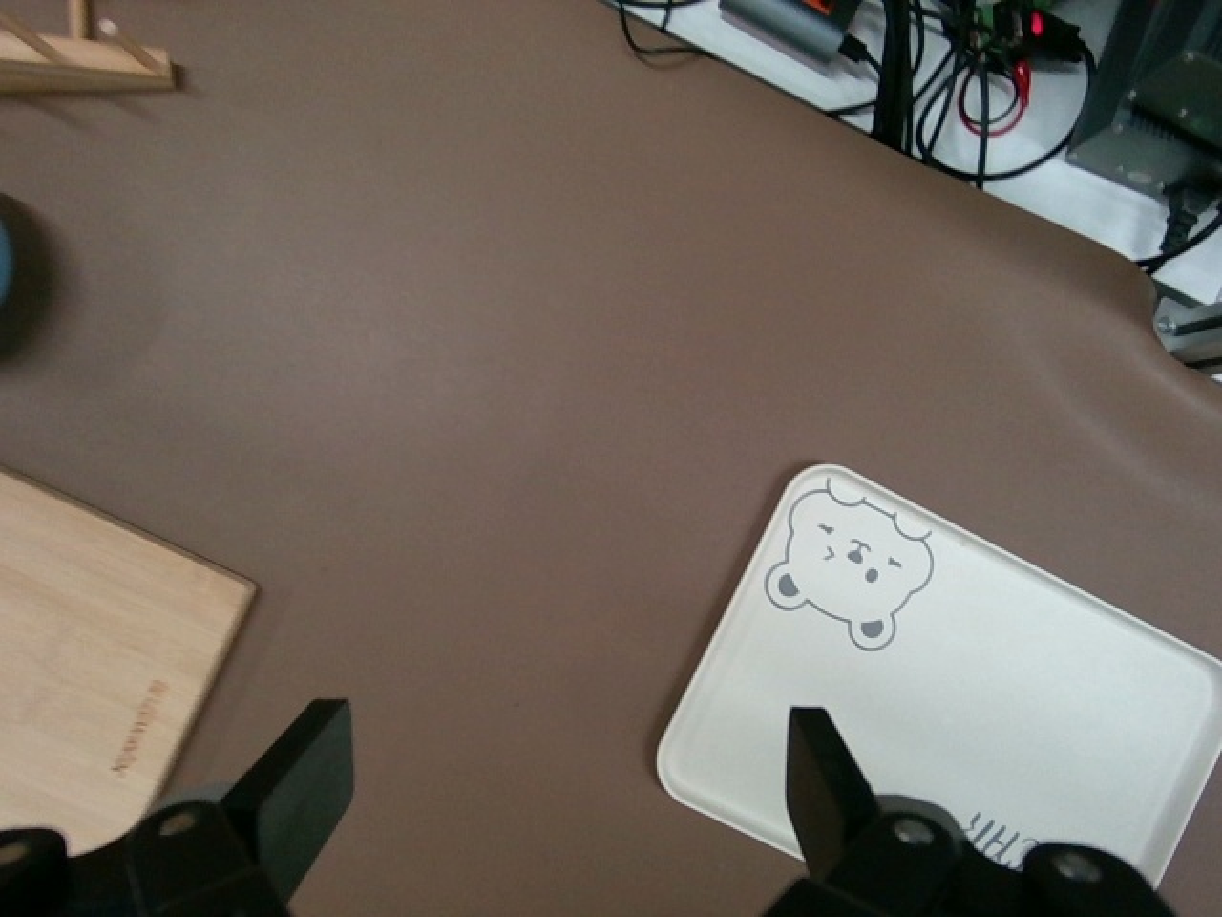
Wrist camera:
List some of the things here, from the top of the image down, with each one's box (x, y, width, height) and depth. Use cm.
wooden rack: [0, 0, 174, 94], 48.7 cm
white rectangular tray: [659, 466, 563, 417], 54.5 cm
wooden cutting board: [0, 470, 256, 384], 50.0 cm

